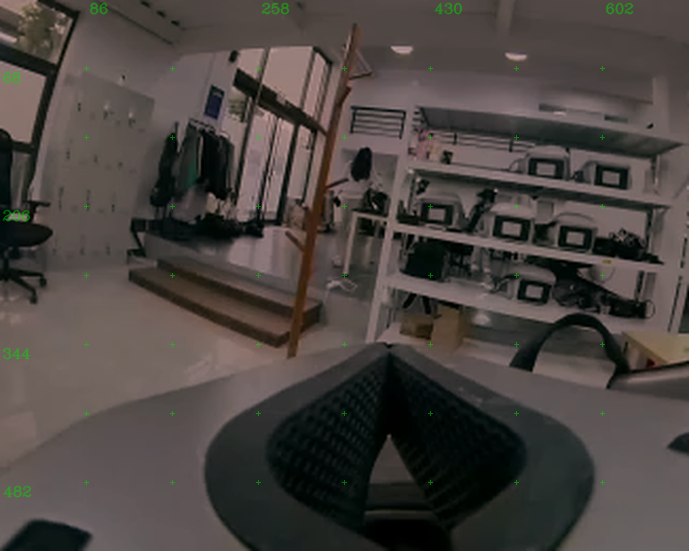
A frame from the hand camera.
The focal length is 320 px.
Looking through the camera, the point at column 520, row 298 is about 194 cm away.
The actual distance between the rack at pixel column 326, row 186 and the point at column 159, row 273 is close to 274 cm.
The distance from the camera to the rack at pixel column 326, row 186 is 99 cm.
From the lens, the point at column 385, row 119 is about 749 cm away.
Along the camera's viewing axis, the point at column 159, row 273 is 305 cm out.
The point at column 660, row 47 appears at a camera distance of 142 cm.
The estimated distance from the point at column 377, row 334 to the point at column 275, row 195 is 482 cm.
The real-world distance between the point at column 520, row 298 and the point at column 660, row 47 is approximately 245 cm.
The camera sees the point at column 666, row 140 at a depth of 132 cm.
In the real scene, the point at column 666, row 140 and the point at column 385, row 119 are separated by 706 cm, point to point.
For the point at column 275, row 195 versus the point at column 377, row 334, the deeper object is the point at column 275, row 195.
